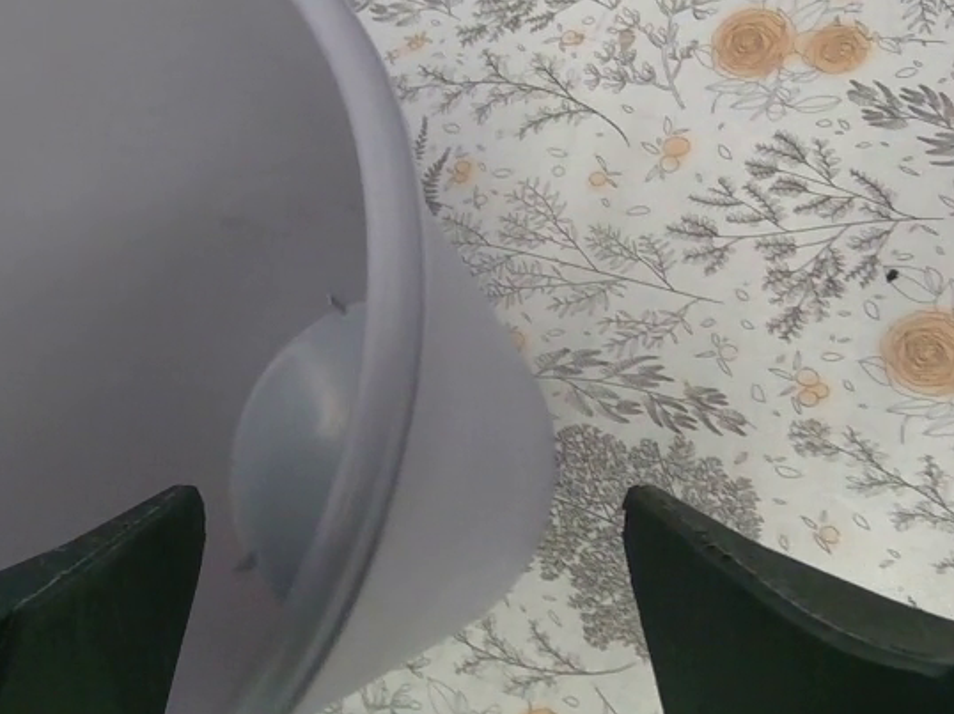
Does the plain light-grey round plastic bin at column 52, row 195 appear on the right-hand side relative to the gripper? no
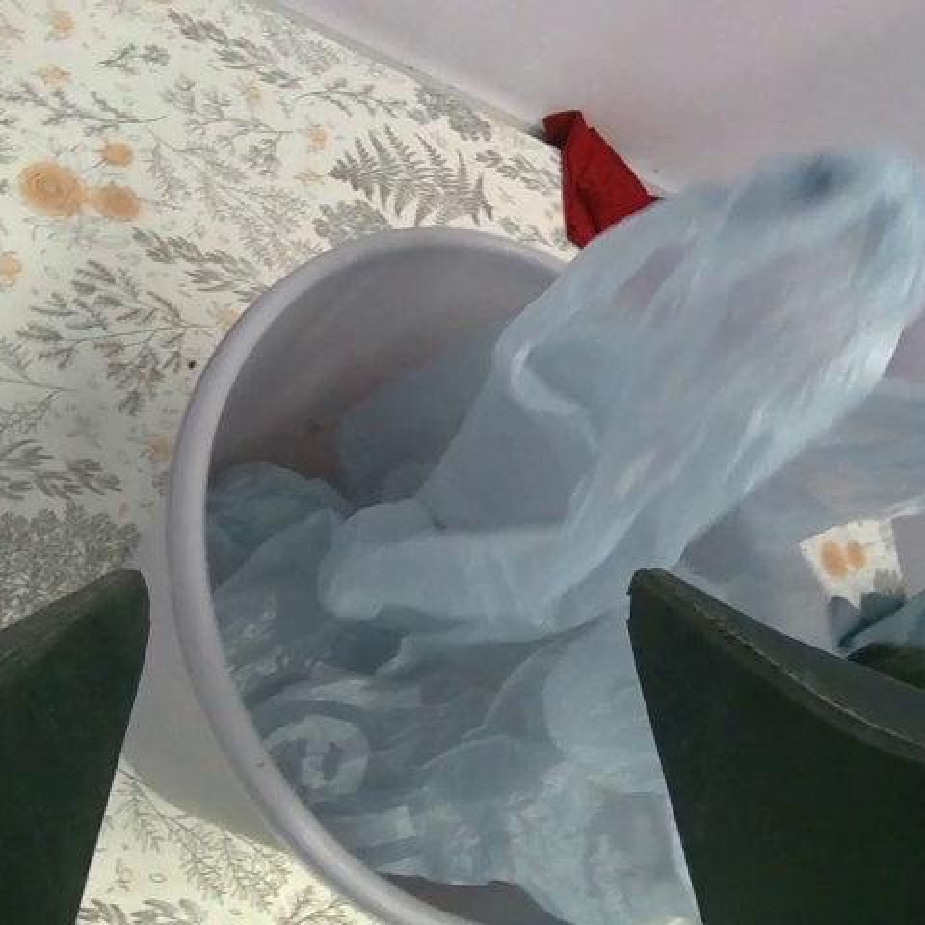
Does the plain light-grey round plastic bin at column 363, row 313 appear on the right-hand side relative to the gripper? no
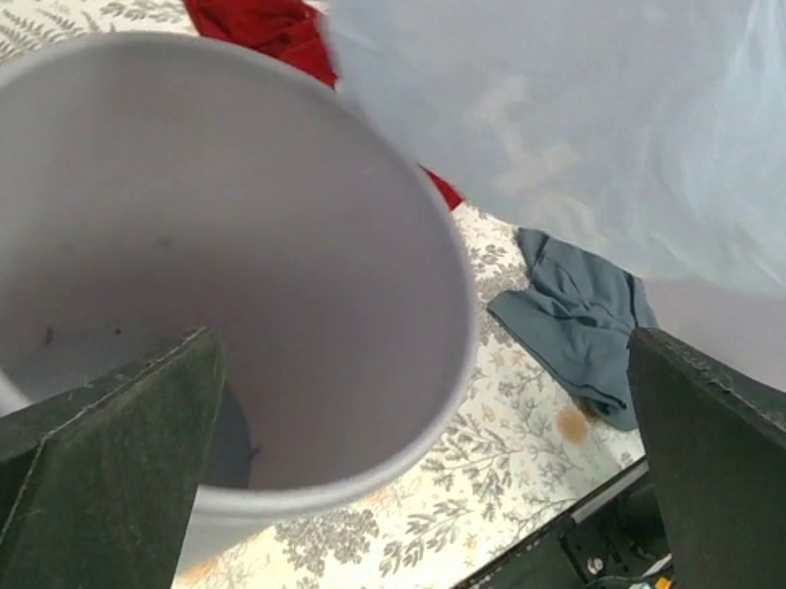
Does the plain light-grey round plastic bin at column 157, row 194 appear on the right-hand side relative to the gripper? no
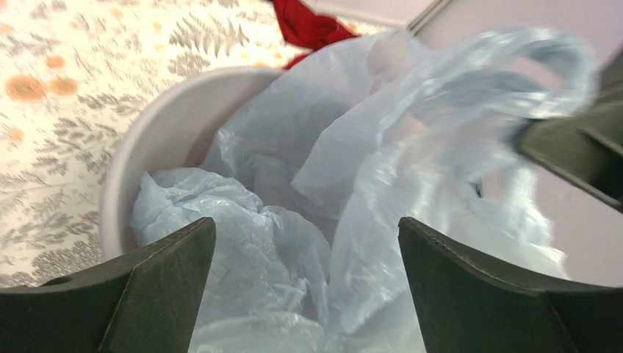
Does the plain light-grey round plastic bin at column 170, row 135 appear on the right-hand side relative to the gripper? no
